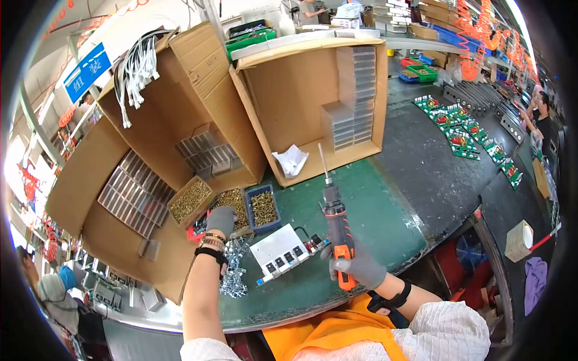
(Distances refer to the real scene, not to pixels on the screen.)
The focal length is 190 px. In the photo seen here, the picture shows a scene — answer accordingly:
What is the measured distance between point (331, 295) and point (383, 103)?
608mm

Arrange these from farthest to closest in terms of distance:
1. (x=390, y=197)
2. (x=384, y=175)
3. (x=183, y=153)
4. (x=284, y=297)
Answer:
(x=183, y=153) > (x=384, y=175) > (x=390, y=197) > (x=284, y=297)

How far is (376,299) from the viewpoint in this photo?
31.7cm

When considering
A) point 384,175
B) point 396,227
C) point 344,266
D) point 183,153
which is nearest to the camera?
point 344,266

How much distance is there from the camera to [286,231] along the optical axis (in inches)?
15.79

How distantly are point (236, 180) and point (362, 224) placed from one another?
472mm

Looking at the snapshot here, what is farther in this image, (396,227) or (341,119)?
(341,119)

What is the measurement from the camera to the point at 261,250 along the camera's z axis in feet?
1.254

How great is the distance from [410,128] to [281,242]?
77.9cm

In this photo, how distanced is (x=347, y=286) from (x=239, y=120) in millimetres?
505

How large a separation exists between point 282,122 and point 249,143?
0.168 m

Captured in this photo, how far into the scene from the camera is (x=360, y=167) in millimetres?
639

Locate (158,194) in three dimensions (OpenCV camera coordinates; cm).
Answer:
(-54.3, 8.6, 62.5)

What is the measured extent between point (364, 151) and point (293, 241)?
459mm

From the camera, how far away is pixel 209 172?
0.734 m

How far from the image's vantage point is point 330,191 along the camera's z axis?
0.335 metres

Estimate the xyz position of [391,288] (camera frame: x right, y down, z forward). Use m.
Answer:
(0.217, 0.243, 0.293)

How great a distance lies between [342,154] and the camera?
67.8cm

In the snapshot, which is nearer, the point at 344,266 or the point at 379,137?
the point at 344,266

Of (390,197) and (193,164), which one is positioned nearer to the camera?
(390,197)

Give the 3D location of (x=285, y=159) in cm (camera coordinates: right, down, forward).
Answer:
(-1.4, -5.4, 71.2)

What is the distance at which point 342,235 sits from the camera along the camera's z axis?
0.324 meters

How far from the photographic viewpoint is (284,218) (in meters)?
0.572
